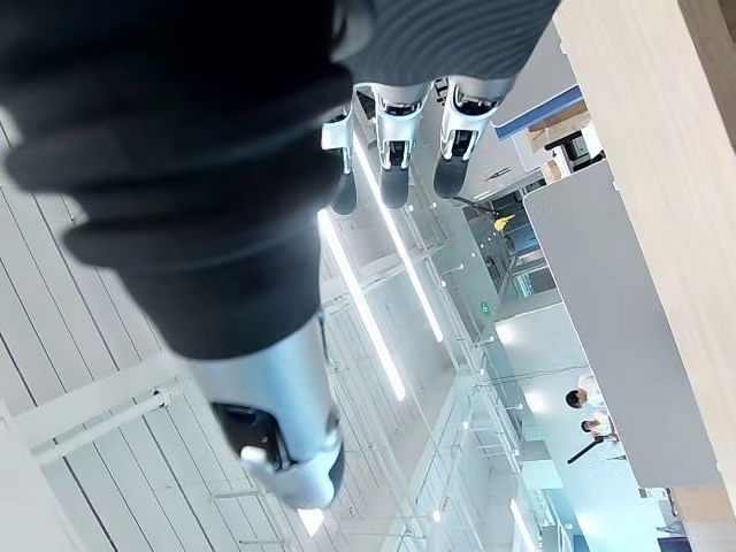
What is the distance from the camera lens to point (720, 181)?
23.4 cm

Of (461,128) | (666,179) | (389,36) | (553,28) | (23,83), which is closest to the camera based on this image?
(23,83)

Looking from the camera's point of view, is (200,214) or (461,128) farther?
(461,128)

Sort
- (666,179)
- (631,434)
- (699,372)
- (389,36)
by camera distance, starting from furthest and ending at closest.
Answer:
(631,434) > (699,372) > (666,179) > (389,36)

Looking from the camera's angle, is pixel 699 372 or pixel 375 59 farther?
pixel 699 372

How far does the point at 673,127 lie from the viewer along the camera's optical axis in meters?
0.256

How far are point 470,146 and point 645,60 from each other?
0.678ft

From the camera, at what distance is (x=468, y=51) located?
7.3 centimetres

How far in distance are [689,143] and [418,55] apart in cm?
29.1

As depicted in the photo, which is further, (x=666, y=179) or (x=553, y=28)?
(x=553, y=28)

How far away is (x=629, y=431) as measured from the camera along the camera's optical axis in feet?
3.934

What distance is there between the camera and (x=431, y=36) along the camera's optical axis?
67 millimetres

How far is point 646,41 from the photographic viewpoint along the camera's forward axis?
242 mm

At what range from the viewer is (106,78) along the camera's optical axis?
0.120ft

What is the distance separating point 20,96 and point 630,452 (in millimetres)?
1640

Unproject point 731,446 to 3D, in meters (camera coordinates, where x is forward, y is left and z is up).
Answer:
(0.396, -0.435, -0.182)

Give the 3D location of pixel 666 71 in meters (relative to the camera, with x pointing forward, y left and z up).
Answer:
(0.239, -0.214, 0.150)

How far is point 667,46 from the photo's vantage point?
0.748 feet

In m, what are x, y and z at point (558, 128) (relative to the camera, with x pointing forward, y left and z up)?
(1.328, -0.761, 0.609)

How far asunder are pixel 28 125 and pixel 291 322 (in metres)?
0.038

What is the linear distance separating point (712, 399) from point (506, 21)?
526 mm

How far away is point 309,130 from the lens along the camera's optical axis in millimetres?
44

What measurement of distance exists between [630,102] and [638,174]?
0.078m
